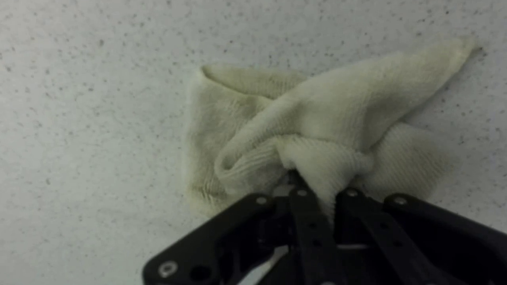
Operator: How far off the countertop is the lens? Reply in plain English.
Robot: The camera is 14.4 cm above the countertop.
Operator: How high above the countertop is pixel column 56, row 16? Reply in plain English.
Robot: Measured up from the countertop, pixel column 56, row 16 is at 0.0 cm.
